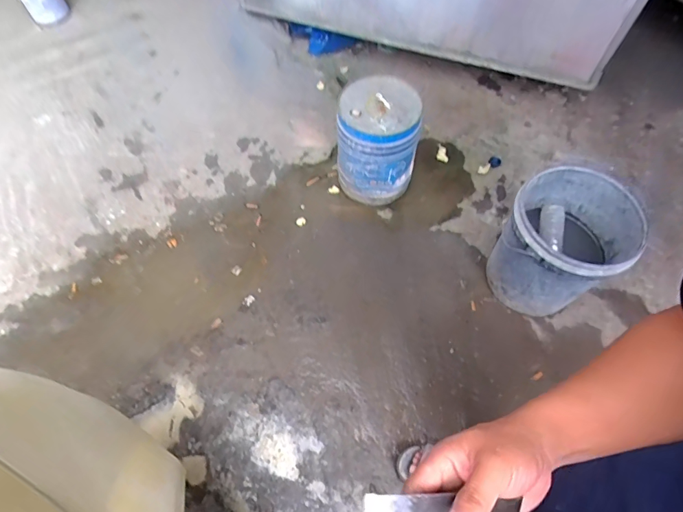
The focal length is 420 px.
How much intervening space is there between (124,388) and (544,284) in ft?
4.03

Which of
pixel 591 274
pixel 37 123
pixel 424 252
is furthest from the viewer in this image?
pixel 37 123

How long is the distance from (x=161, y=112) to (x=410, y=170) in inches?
39.47

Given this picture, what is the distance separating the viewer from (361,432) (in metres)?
1.14

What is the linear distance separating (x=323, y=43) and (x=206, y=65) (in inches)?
21.25

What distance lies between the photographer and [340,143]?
4.416 feet

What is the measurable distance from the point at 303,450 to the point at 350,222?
767 millimetres

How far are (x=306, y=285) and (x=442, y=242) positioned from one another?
0.49 metres

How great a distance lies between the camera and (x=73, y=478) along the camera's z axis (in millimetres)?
428

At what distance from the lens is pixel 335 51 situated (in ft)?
6.44

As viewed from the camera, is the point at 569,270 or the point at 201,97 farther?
the point at 201,97

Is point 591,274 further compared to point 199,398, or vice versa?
point 199,398

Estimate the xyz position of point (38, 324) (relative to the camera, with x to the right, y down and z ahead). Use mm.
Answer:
(-980, 221, 1353)

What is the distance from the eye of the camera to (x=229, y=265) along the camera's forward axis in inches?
56.20

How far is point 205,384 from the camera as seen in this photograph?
122.8 cm

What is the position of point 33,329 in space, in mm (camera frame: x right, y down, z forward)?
(-991, 238, 1344)

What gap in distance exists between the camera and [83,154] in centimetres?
157.6

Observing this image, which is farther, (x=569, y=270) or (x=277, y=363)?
(x=277, y=363)

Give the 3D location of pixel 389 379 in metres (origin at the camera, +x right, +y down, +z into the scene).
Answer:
(0.138, 0.357, 1.211)

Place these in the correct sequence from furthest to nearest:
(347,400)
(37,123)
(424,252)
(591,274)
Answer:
(37,123) > (424,252) > (347,400) > (591,274)

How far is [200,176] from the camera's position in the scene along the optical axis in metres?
1.57

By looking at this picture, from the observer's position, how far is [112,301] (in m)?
1.38

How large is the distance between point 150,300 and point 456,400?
3.295ft
